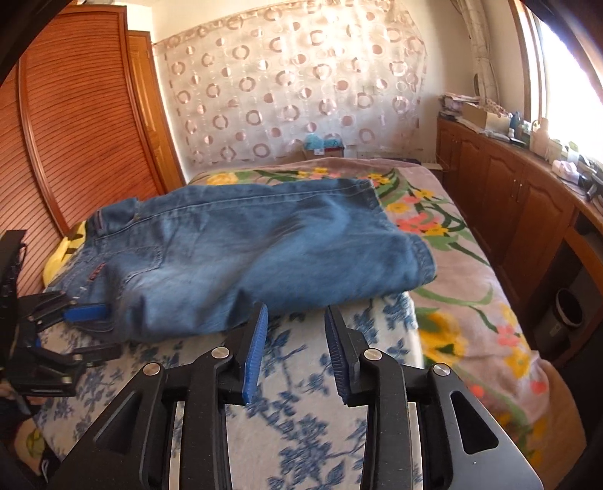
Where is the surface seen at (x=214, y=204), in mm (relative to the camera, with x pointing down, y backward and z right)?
(-66, -316, -116)

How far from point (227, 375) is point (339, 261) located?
0.453 ft

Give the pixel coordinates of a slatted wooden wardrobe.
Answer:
(75, 113)

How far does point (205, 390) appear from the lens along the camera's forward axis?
58mm

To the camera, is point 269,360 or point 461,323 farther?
point 461,323

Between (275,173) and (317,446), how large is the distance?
1261 millimetres

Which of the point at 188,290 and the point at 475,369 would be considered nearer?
the point at 188,290

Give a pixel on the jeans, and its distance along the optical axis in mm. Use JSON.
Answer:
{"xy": [245, 241], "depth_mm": 271}

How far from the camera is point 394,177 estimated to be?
1.042 metres

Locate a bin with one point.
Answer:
(565, 313)

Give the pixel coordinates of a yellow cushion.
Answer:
(64, 249)

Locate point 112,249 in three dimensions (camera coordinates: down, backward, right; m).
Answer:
(-0.002, -0.302, -0.306)

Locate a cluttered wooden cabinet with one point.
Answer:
(509, 181)

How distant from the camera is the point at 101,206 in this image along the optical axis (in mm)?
802

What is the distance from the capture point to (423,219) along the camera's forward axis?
0.739 m

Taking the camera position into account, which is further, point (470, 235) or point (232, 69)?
point (232, 69)

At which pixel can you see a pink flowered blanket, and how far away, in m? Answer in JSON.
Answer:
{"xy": [471, 302], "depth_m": 0.435}

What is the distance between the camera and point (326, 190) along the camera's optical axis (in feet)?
1.053

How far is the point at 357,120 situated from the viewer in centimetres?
164.3

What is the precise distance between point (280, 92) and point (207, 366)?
201.9cm

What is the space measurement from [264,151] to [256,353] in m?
2.080

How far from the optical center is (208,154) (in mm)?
2000

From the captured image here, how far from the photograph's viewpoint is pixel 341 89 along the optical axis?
1.510 meters
